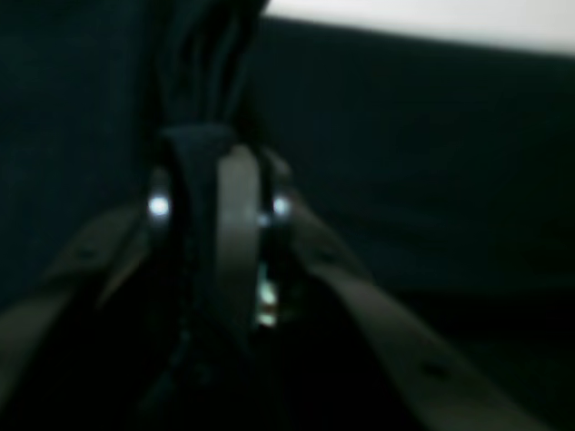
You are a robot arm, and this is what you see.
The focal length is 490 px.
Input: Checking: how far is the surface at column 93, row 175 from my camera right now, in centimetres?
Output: Maybe 14.6 centimeters.
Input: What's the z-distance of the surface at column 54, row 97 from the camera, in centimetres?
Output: Around 14.8 centimeters.
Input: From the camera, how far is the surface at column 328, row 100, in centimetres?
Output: It's roughly 18.4 centimeters from the lens.
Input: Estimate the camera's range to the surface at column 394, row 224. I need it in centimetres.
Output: Roughly 18.3 centimeters from the viewpoint.
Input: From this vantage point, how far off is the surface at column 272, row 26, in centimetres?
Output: 17.9 centimeters.
